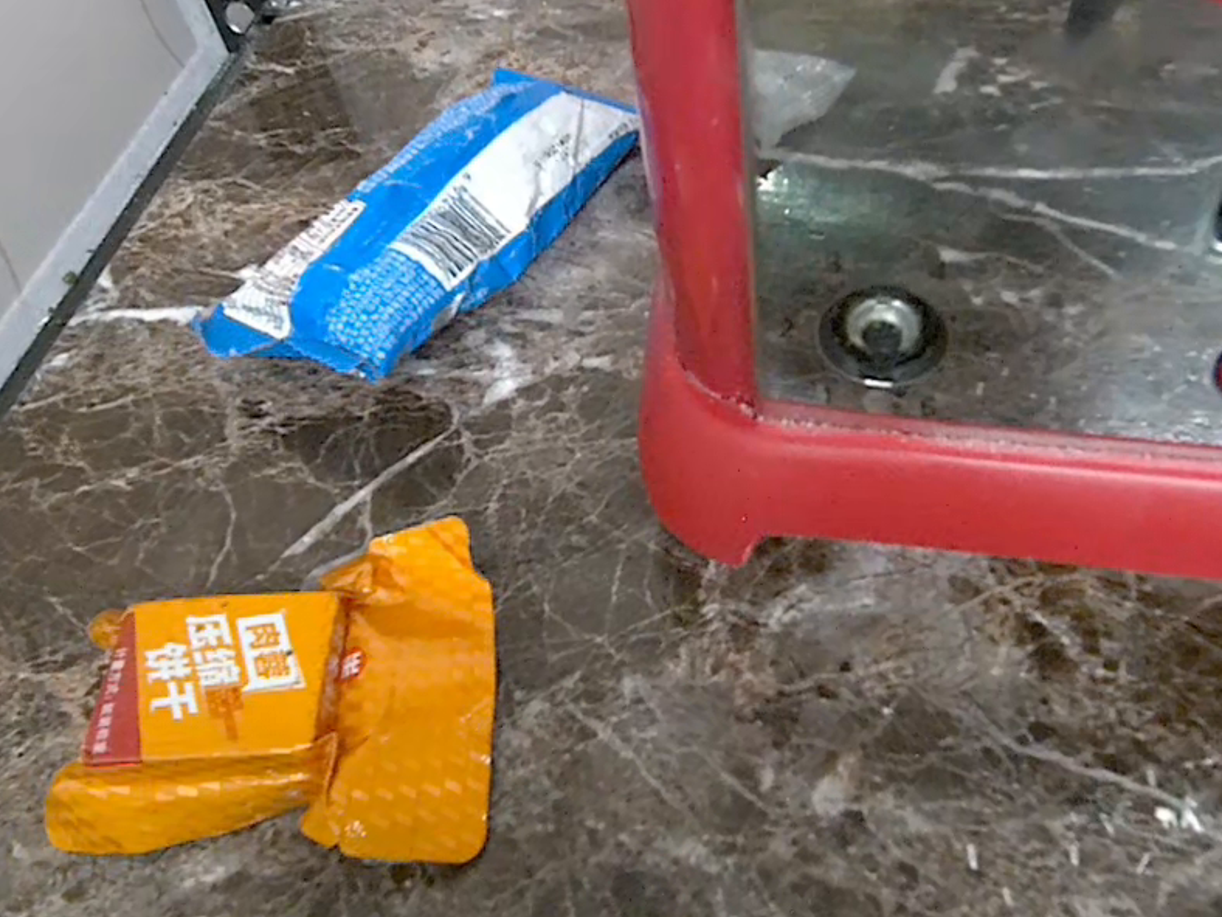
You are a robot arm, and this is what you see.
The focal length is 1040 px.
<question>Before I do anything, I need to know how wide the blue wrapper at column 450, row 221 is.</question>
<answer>About 4.3 centimeters across.</answer>
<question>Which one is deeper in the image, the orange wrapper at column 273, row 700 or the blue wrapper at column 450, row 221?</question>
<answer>The blue wrapper is deeper.</answer>
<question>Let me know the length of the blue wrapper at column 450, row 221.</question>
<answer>I'd say 10.8 centimeters.</answer>
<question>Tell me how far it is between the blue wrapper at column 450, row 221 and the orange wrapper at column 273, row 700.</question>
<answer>It's about 12.2 centimeters.</answer>
